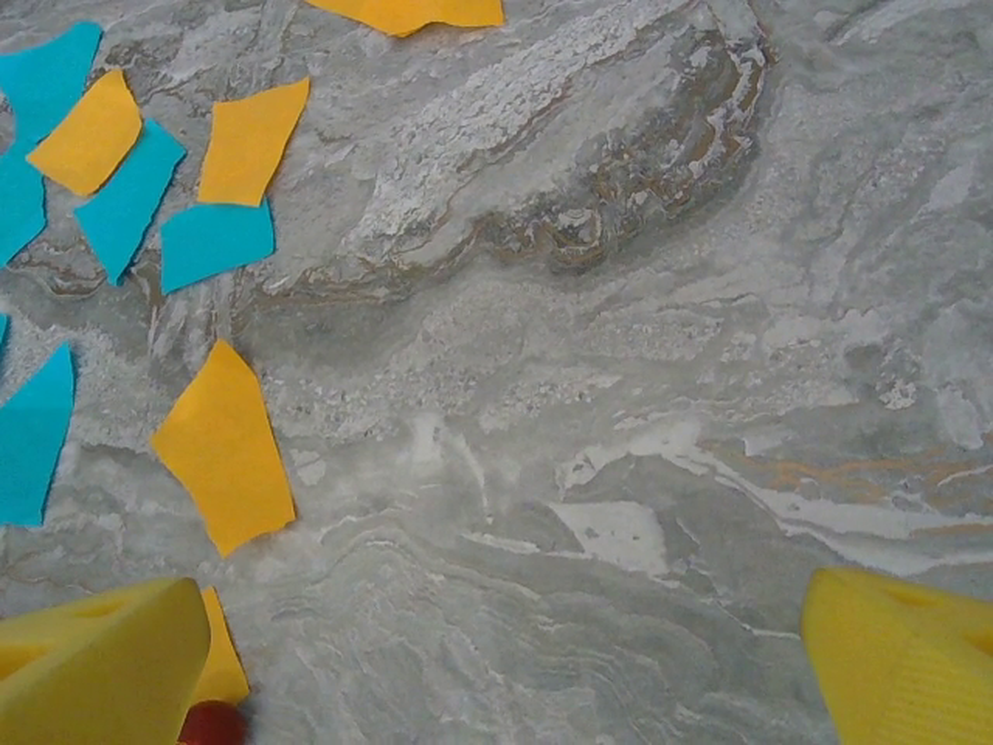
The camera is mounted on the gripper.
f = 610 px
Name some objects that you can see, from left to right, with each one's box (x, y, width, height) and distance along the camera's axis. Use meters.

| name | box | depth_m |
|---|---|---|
| blue paper piece | [0, 345, 74, 181] | 0.263 |
| blue paper piece | [0, 22, 102, 122] | 0.323 |
| blue paper piece | [0, 141, 47, 126] | 0.306 |
| orange paper piece | [26, 70, 115, 126] | 0.298 |
| blue paper piece | [74, 120, 112, 166] | 0.277 |
| orange paper piece | [151, 340, 144, 217] | 0.231 |
| blue paper piece | [161, 199, 114, 94] | 0.259 |
| orange paper piece | [197, 78, 113, 128] | 0.266 |

